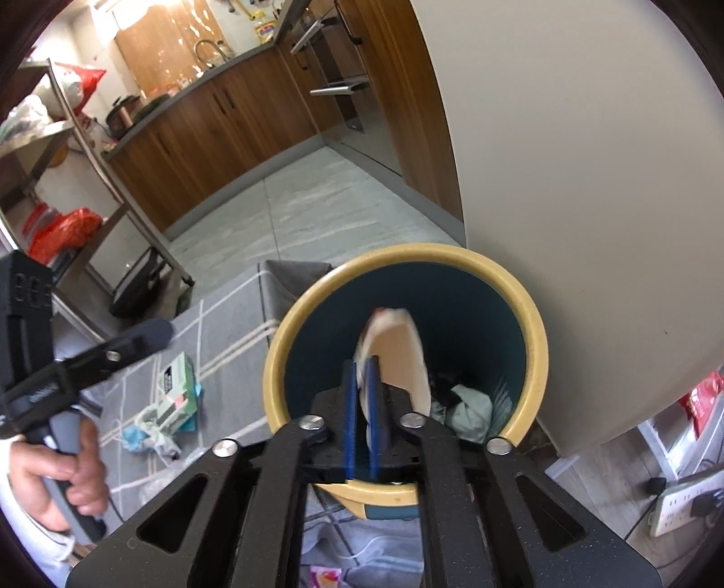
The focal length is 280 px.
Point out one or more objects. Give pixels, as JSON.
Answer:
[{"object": "flimsy red-and-white wrapper", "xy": [398, 353]}]

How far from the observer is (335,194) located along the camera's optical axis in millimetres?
1038

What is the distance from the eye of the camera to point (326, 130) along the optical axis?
126.4 centimetres

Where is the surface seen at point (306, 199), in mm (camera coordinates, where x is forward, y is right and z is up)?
(1093, -234, 414)

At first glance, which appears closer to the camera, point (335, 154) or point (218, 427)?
point (218, 427)

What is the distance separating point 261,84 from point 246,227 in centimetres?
87.7

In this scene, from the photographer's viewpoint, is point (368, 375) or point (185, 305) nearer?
point (368, 375)

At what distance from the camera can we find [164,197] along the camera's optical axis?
1317 millimetres

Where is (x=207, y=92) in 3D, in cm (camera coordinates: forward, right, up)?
(103.4, -85.8, 113.8)

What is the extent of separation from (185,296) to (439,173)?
101.8 centimetres

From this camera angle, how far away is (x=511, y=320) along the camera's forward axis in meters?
0.231

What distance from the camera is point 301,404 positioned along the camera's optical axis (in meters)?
0.265

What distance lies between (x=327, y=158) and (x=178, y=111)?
3.099 feet

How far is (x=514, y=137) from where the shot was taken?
16.0cm

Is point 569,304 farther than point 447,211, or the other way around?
point 447,211

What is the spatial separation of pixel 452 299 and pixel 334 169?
3.679ft

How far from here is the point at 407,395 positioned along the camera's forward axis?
9.4cm

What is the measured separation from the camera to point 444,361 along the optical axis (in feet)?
1.317
